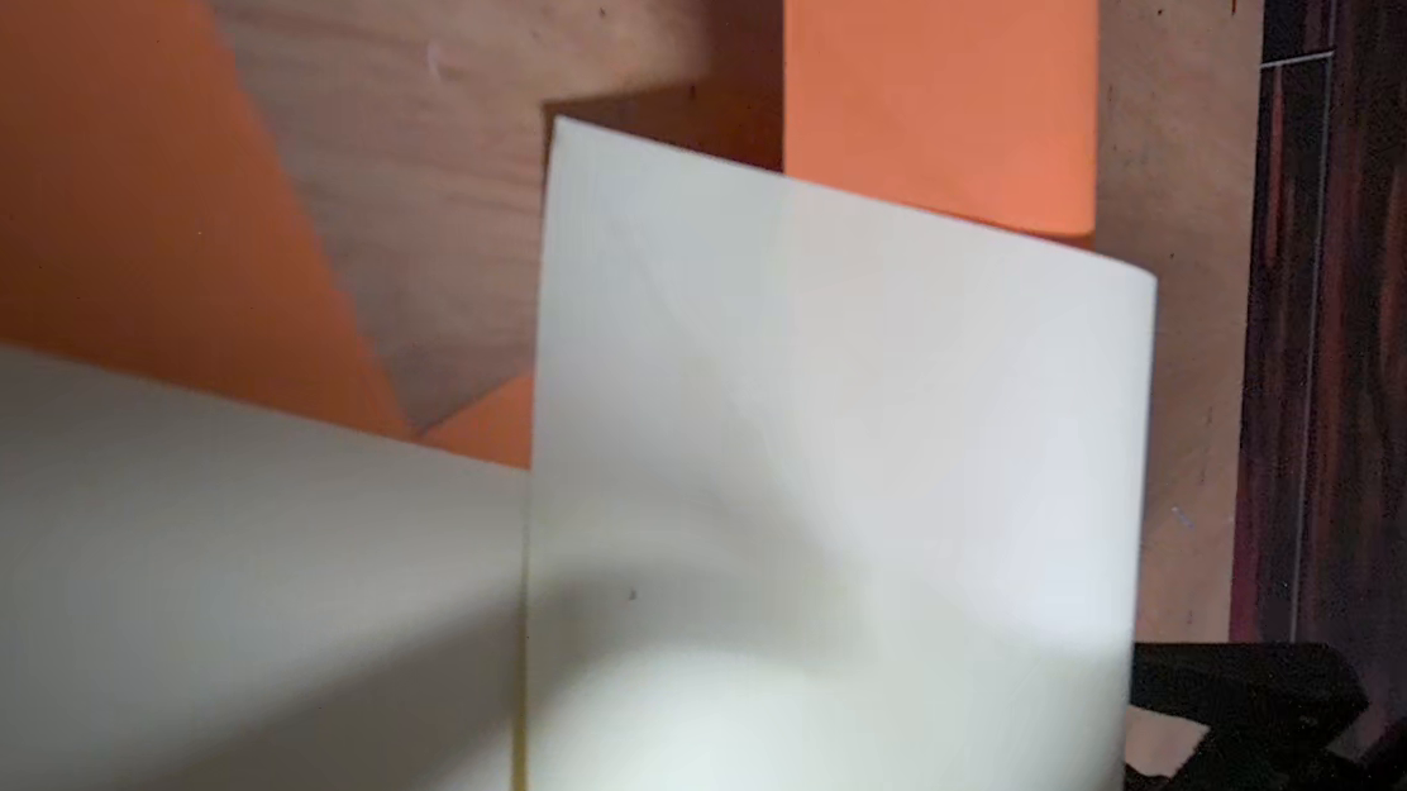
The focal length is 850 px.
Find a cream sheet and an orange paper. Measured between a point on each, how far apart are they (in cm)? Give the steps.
Cream sheet: at (835, 508), depth ≈ 10.3 cm
Orange paper: at (944, 23), depth ≈ 9.8 cm
Offset across the image ≈ 5.4 cm
Depth offset = 10.3 - 9.8 = 0.5 cm
Total distance = √(offset across the image² + depth offset²) = √(5.4² + 0.5²) = 5.4 cm
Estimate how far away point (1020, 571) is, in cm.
11.1
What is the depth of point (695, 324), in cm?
9.6
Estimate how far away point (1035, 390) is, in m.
0.108
